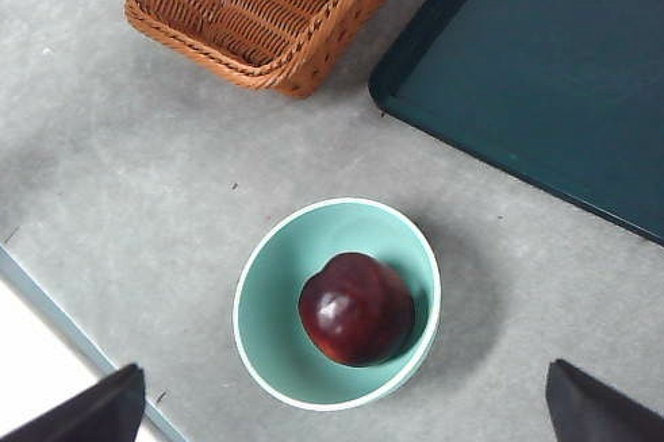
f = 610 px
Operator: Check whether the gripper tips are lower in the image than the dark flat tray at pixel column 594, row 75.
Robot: Yes.
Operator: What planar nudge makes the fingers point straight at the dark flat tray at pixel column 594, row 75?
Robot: Getting the TCP in line with the dark flat tray takes 15.6 cm to the right and 2.6 cm up.
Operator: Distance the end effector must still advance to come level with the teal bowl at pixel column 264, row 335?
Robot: The along-axis distance from the fingertips to the teal bowl works out to 21.6 cm.
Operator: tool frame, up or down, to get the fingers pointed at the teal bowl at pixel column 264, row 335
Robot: In the tool frame, pointing straight at the teal bowl at pixel column 264, row 335 requires the gripper to move down.
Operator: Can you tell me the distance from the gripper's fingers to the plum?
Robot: The straight-line distance between the gripper tips and the plum is 19.7 cm.
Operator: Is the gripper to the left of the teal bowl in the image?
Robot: No
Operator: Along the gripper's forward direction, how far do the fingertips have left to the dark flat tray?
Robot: The dark flat tray lies ahead of the gripper tips, along the gripper axis, by 29.3 cm.
